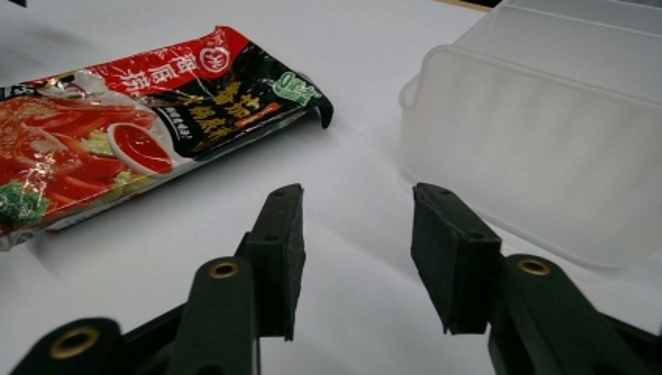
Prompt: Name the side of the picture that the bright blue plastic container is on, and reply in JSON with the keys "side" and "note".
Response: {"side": "right", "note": "The plastic container is translucent white, not bright blue."}

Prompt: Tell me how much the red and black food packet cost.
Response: I can't tell its price from the photo.

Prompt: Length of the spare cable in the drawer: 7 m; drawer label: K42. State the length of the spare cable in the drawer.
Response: The spare cable in the drawer is 7 m long.

Prompt: What distance is the spot at pixel [327, 169] from the camera at?
Response: Approximately 8.7in.

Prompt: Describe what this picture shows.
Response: Two black gripper fingers reach over a white surface, with a shiny food packet on the left and a translucent plastic container on the right.

Prompt: From this vantage point, how far off is the translucent plastic tub at pixel [539, 133]?
Response: Approximately 5.3in.

